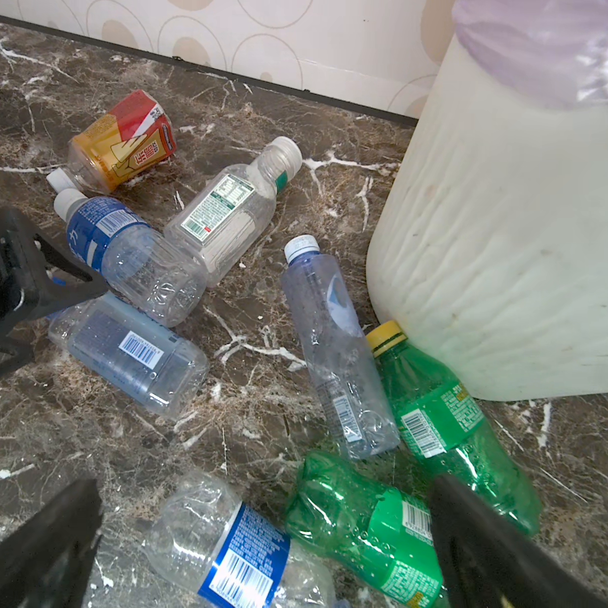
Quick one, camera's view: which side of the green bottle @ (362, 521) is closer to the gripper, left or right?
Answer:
Left
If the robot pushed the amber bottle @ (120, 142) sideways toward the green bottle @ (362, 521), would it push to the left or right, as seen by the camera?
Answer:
Right
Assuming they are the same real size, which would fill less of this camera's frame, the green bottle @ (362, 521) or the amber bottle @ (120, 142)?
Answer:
The amber bottle
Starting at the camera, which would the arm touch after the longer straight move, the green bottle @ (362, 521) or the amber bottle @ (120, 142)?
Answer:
The amber bottle
